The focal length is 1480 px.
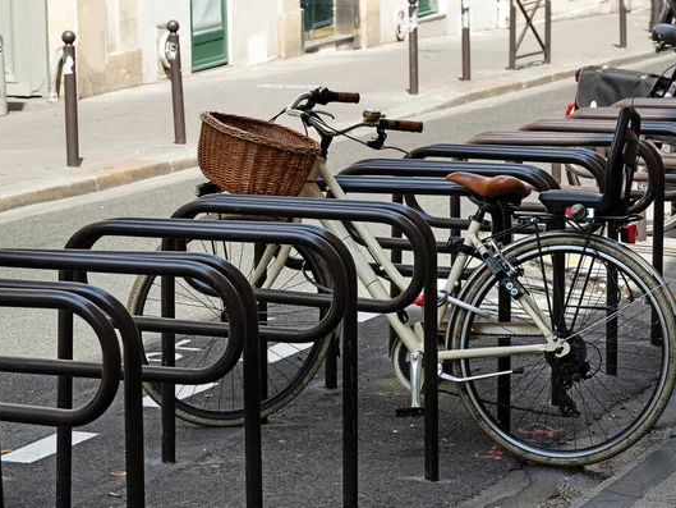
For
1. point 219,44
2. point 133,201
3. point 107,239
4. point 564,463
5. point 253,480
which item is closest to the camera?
point 253,480

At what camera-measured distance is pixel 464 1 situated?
17.5 metres

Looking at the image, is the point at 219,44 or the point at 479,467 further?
the point at 219,44

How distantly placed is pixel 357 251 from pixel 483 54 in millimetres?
16733

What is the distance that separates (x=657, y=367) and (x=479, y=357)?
4.35ft

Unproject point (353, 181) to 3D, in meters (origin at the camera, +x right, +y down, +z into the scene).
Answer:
(0.06, -0.28, 5.62)

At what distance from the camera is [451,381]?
17.3 feet

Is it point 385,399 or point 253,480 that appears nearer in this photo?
point 253,480

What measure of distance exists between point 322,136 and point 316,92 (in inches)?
10.1

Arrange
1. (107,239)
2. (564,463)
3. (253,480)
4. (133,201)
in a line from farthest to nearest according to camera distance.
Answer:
(133,201) → (107,239) → (564,463) → (253,480)

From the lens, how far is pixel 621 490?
15.9 ft

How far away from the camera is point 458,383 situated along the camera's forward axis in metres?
5.26

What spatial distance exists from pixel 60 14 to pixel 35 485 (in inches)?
481

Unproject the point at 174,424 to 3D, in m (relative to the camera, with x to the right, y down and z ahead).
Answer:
(-0.58, 0.61, 5.30)

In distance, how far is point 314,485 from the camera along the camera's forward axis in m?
5.08

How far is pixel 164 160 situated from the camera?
12.8 m

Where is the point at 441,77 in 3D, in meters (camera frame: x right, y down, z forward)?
(1.32, -2.24, 18.83)

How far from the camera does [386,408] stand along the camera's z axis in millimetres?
5947

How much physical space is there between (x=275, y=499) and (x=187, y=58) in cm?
1454

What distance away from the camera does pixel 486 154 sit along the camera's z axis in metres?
6.08

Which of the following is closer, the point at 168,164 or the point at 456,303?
the point at 456,303

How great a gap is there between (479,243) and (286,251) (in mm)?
842

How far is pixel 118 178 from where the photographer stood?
12176 mm
